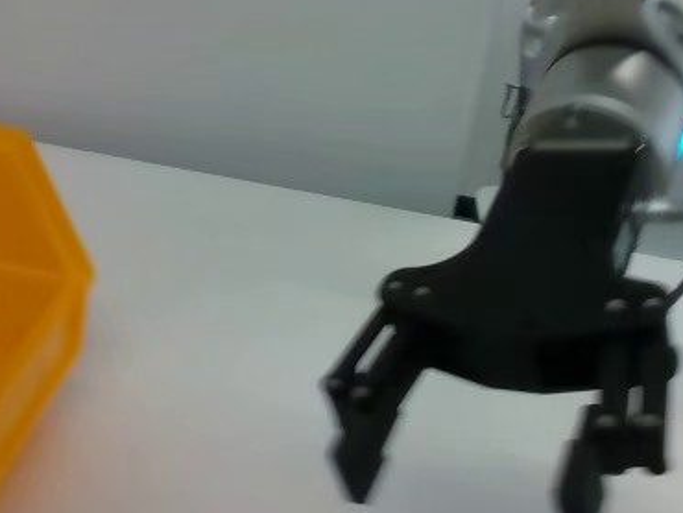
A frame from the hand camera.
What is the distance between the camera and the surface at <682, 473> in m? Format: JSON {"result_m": 0.545}
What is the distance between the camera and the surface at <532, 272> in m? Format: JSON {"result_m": 0.355}
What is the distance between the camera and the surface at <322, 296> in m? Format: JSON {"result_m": 0.659}
